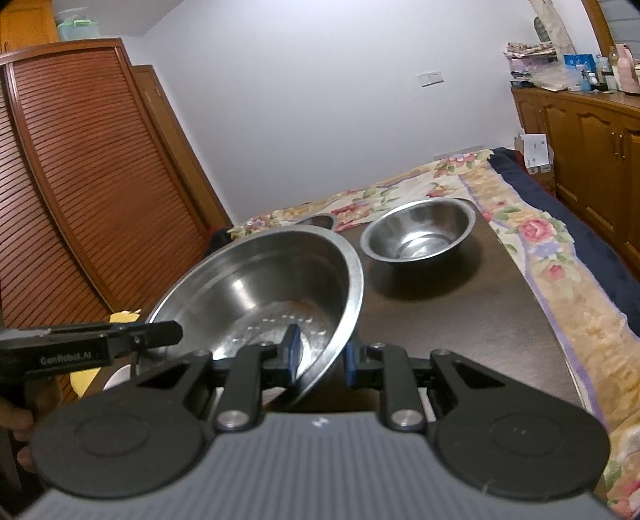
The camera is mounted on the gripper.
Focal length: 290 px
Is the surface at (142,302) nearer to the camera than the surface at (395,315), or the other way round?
surface at (395,315)
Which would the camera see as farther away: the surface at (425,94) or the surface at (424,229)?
surface at (425,94)
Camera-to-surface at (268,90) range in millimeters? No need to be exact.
1844
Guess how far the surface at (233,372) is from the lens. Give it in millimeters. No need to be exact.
77
